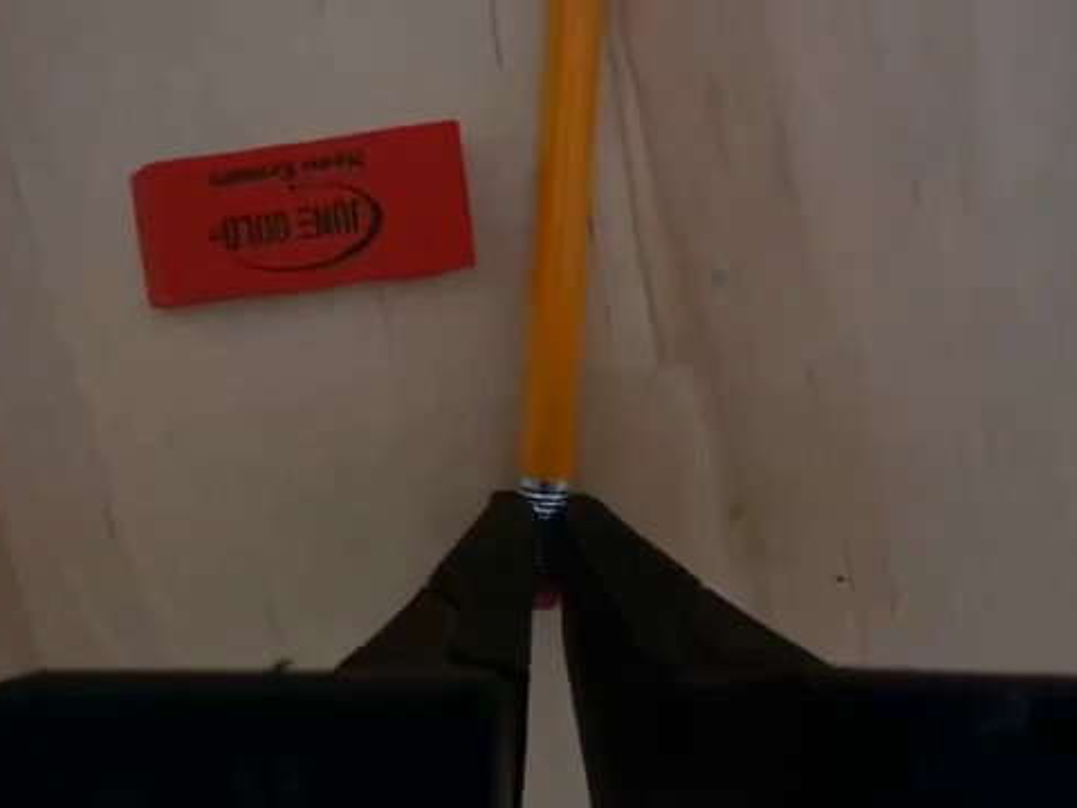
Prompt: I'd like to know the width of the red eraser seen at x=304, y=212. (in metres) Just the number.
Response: 0.018

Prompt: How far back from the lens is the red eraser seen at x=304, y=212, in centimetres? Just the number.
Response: 8.9

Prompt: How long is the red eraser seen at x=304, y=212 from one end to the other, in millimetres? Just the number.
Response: 42

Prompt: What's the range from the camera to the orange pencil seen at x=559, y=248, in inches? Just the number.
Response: 3.5

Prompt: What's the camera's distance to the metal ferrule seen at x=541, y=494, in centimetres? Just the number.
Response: 9.5

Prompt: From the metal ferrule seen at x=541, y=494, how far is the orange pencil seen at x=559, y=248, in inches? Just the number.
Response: 1.2

